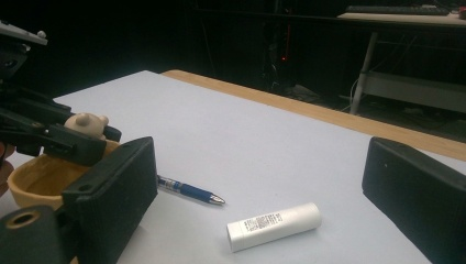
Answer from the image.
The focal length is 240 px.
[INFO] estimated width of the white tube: 2 cm
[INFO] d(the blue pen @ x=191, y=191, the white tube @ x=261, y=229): 9 cm
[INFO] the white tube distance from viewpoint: 22 cm
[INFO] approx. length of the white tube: 9 cm
